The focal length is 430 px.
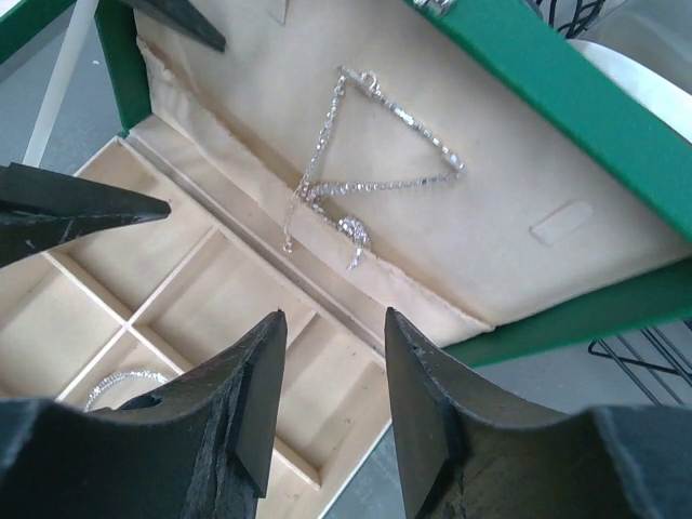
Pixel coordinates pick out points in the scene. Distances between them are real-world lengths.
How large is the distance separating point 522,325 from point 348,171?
102 millimetres

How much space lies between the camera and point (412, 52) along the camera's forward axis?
129mm

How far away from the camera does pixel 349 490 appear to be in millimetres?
290

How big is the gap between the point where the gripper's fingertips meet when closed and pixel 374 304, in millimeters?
102

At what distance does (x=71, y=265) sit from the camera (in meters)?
0.27

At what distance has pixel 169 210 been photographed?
0.615 ft

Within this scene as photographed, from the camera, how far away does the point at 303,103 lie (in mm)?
172

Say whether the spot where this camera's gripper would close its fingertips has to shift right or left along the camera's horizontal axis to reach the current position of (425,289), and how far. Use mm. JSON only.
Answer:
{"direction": "right", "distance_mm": 42}

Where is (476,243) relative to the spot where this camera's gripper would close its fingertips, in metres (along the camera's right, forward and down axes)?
(0.056, 0.022, -0.028)

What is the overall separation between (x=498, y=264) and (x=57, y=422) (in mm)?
163

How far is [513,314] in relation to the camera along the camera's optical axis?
0.19 metres

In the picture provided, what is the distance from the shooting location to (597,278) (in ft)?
0.49

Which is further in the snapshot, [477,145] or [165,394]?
[477,145]

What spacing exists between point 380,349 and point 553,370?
15.2 cm

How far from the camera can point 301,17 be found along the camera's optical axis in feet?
0.47

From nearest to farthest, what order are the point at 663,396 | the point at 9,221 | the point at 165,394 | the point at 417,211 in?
1. the point at 165,394
2. the point at 9,221
3. the point at 417,211
4. the point at 663,396

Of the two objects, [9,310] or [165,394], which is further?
[9,310]

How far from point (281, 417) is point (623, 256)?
230 mm

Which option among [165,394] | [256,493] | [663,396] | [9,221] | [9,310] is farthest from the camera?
[663,396]

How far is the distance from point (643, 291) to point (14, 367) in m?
0.34

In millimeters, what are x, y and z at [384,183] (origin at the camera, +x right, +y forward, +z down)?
(16, 177, -33)

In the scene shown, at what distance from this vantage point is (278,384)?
12.8cm

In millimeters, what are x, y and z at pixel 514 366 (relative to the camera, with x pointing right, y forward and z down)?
(124, 311, 76)

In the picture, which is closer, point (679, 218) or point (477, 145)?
point (679, 218)

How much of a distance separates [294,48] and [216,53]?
1.93 inches

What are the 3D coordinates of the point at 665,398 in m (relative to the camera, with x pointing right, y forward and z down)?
(0.244, 0.319, 0.103)

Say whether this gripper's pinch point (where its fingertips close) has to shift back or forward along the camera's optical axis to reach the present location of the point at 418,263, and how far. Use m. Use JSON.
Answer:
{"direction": "forward", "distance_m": 0.053}
